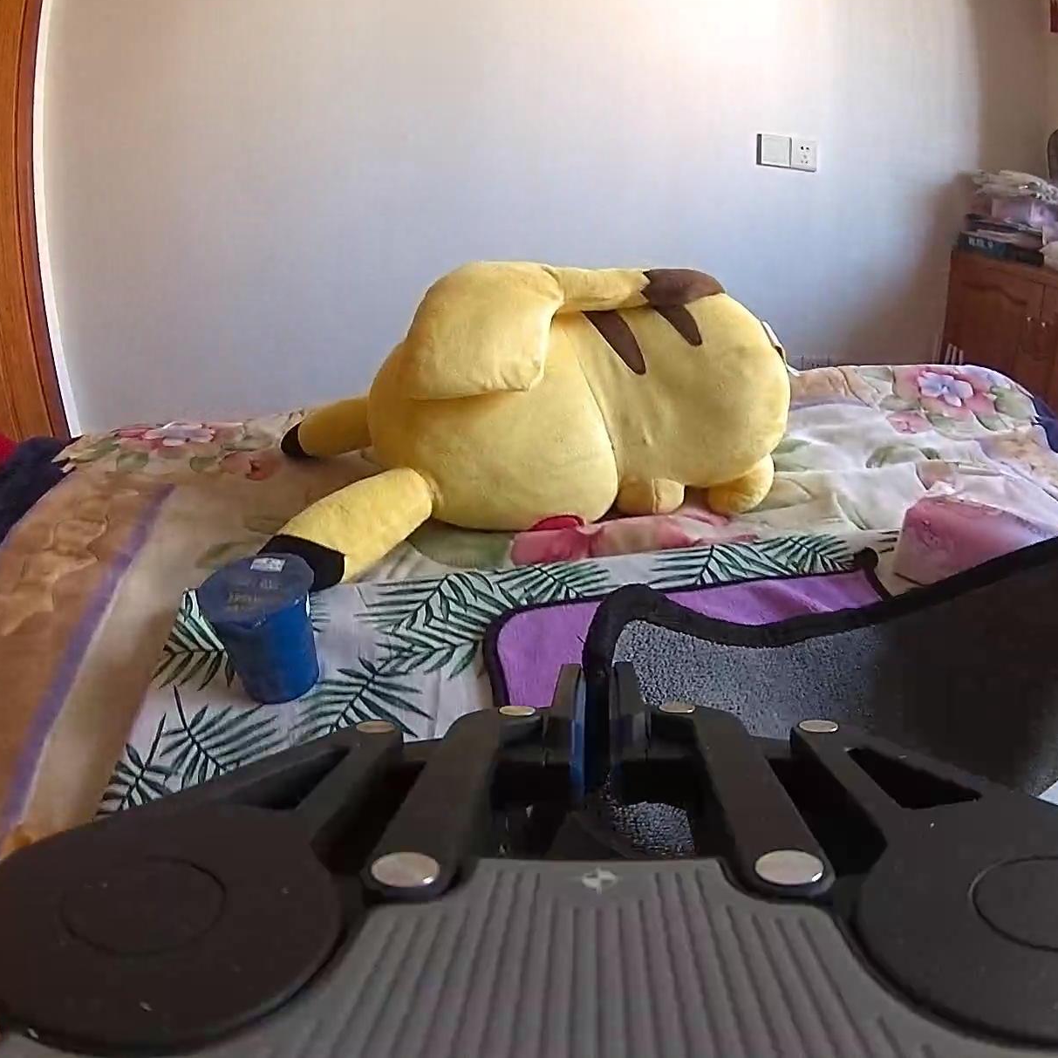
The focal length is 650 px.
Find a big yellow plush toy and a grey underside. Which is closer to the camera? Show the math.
Big yellow plush toy: at (579, 422), depth ≈ 52.2 cm
Grey underside: at (1006, 666), depth ≈ 18.9 cm
Compare the depths: 18.9 < 52.2
Closer: grey underside
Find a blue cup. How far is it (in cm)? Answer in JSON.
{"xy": [265, 631], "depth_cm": 29.9}
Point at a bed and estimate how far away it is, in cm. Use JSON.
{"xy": [233, 513], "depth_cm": 53.8}
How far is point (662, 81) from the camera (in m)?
1.261
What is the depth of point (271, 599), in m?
0.307
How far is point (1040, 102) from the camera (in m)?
1.355
